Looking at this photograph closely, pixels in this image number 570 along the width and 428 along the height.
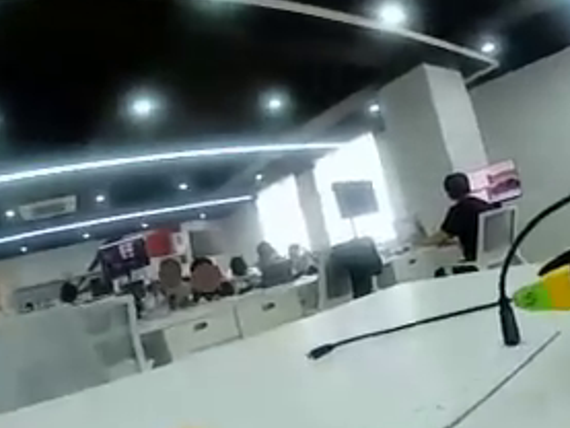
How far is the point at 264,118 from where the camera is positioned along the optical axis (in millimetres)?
5568

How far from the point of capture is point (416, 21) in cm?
384.6

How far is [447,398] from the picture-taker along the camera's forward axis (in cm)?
27.5

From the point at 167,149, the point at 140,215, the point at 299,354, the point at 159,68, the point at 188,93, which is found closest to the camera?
the point at 299,354

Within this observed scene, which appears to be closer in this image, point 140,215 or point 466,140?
point 466,140

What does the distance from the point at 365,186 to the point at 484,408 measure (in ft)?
13.730

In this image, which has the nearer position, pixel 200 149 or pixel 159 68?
pixel 159 68

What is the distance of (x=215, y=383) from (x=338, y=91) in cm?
506.3

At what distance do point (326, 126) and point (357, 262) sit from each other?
3993mm

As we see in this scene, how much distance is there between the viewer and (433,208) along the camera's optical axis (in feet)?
14.051

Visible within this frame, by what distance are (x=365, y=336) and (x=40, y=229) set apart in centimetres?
624.4

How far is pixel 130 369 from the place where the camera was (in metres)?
1.872

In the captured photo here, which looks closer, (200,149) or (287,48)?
(287,48)

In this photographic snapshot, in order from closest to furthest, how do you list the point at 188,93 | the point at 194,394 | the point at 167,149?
1. the point at 194,394
2. the point at 188,93
3. the point at 167,149

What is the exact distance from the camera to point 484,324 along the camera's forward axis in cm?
44.2

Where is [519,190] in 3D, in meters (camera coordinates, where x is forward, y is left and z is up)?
(3.598, -2.152, 0.242)

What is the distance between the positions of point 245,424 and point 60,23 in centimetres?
342.0

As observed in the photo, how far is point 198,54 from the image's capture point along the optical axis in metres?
3.799

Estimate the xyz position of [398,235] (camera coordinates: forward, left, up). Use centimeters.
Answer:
(380.4, -101.4, -19.3)

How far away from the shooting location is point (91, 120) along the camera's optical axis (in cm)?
431.0

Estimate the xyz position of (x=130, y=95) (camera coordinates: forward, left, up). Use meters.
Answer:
(4.133, 1.616, 1.189)

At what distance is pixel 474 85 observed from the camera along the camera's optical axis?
5291 millimetres

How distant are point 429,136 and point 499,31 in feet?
5.107
